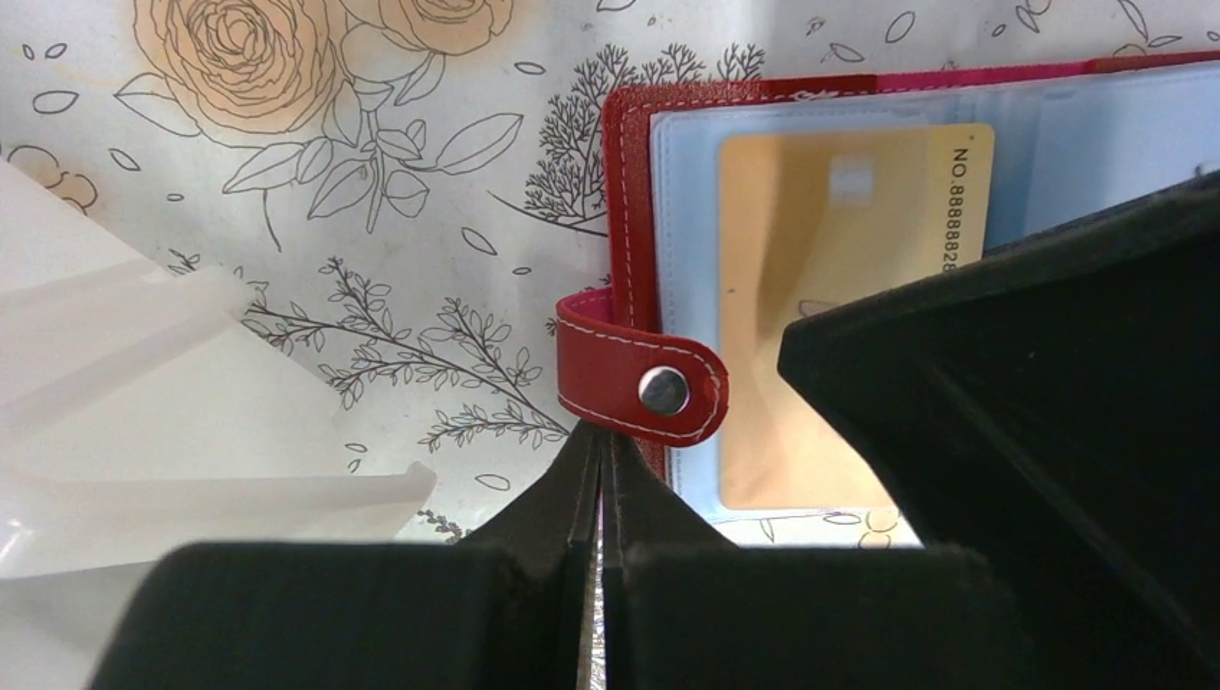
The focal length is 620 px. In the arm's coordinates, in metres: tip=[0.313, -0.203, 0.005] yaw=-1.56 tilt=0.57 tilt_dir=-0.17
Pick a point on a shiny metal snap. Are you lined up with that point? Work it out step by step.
Shiny metal snap: pixel (662, 381)
Where the gripper would land: (603, 426)
Error right in the picture ~ 0.008 m
Error up in the picture ~ 0.023 m
Picture right, in the arm's axes = (cos(yaw), sin(yaw)) = (cos(-1.56), sin(-1.56)) = (0.011, -1.000)
Picture up, in the arm's axes = (-sin(yaw), cos(yaw)) = (1.000, 0.011)
Move = error right * picture right + error up * picture up = 0.008 * (0.011, -1.000) + 0.023 * (1.000, 0.011) = (0.023, -0.008) m
New position = tip + move = (0.313, -0.203) + (0.023, -0.008) = (0.336, -0.211) m
Distance to move = sqrt(0.023**2 + (-0.008)**2) = 0.024 m
Lined up (within 0.02 m)? 0.024 >= 0.02, so no
